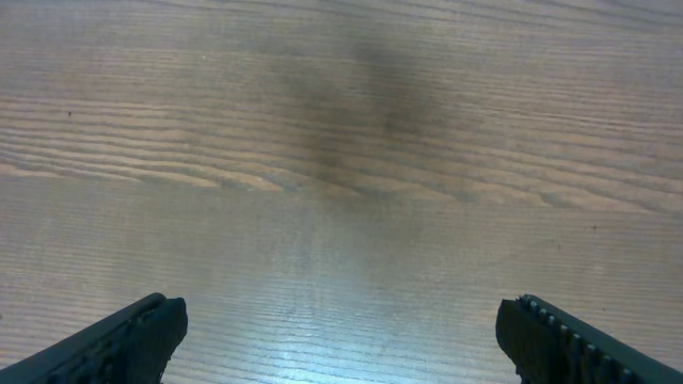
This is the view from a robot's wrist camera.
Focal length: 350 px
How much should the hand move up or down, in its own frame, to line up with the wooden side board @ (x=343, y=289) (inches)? down by 5.6 inches
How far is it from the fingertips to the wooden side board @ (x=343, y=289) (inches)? 8.6 inches
